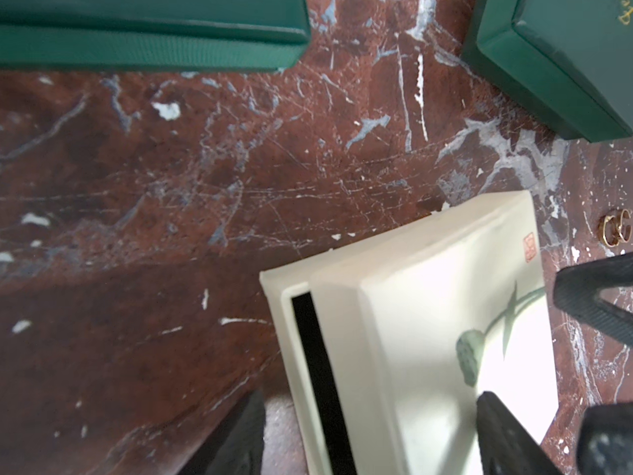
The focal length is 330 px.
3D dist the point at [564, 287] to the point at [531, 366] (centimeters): 3.4
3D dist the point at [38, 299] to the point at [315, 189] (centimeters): 8.0
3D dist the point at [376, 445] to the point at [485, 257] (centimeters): 5.6
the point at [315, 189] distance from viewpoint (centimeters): 12.2
